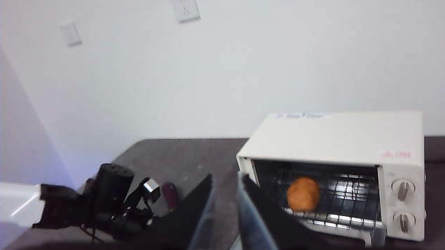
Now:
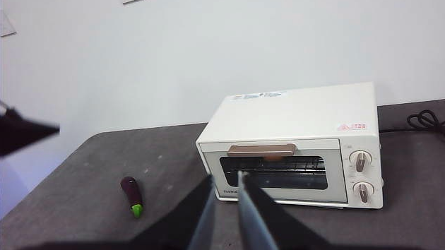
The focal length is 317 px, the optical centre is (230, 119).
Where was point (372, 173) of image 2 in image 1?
[414, 203]
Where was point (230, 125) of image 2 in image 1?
[271, 142]
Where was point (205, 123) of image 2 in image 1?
[246, 139]
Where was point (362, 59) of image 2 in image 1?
[410, 87]
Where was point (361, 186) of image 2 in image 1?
[402, 215]
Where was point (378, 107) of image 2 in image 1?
[427, 137]
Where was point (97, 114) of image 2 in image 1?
[145, 121]
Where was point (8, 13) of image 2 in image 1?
[76, 24]
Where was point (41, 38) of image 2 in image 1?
[103, 48]
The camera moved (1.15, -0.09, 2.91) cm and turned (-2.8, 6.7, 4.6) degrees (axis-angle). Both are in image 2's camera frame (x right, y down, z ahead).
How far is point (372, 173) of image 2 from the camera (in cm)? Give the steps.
Same point in image 1: (414, 203)
Lens distortion: small
Corrected for the turn = (414, 203) rotated by (2.8, -6.7, -4.6) degrees = (371, 170)
Shift in y = 170 - 173 = -3 px, too small to triangulate
Estimated depth ≈ 58.5 cm
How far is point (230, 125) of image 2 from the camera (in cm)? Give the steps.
Same point in image 1: (271, 142)
Lens distortion: small
Corrected for the turn = (271, 142) rotated by (2.8, -6.7, -4.6) degrees = (235, 124)
Shift in x = 235 - 230 = 5 px, too small to triangulate
Estimated depth ≈ 70.1 cm
